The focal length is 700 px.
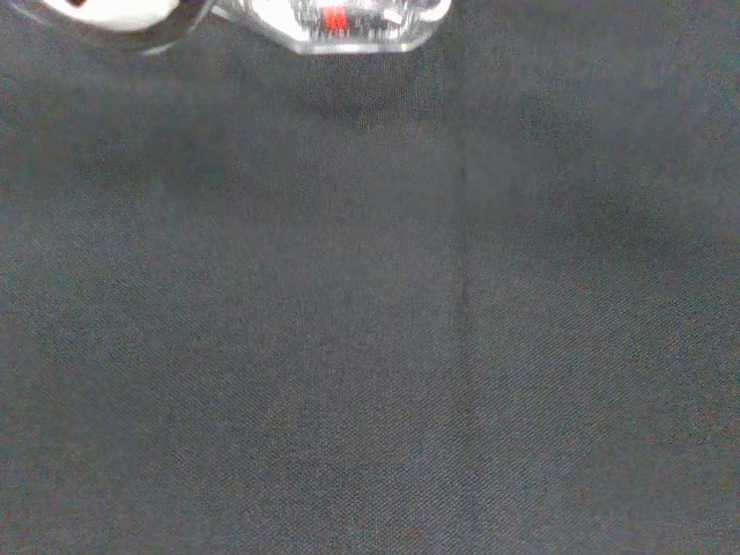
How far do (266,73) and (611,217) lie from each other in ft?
0.369

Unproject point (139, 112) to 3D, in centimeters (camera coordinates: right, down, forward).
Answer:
(-6.4, -4.6, 19.5)

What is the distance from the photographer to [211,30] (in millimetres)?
208

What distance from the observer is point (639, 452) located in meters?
0.195

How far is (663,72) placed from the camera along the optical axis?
0.241m

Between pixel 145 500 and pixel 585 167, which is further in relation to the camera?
pixel 585 167

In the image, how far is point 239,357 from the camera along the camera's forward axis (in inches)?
7.10

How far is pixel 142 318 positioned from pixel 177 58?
0.077m

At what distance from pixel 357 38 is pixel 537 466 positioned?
0.133 metres

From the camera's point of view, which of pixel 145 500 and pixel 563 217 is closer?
pixel 145 500

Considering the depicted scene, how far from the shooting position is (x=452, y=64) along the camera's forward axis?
22.3cm

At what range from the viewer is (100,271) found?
18.0 cm

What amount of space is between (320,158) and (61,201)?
0.228 ft

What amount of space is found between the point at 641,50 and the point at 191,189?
158 millimetres

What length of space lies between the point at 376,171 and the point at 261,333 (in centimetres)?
5.9

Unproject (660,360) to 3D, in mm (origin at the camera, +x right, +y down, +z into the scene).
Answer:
(83, 24, 206)

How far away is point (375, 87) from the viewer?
21.4cm

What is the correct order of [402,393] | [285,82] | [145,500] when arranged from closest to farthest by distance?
[145,500] → [402,393] → [285,82]

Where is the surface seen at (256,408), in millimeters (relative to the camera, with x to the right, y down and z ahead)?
(-29, 33, 177)

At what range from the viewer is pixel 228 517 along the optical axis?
16.7 cm

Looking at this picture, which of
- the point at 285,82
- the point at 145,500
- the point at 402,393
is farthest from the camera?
the point at 285,82

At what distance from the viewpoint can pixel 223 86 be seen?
20.3 cm
